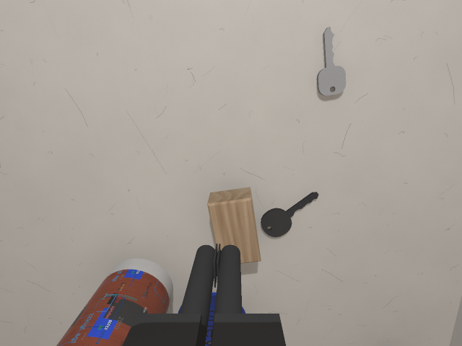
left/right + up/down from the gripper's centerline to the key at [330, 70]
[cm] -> right: 7.3, up: 9.5
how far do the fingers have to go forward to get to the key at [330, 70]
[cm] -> 8.0
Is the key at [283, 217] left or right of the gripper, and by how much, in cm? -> right: 4.8
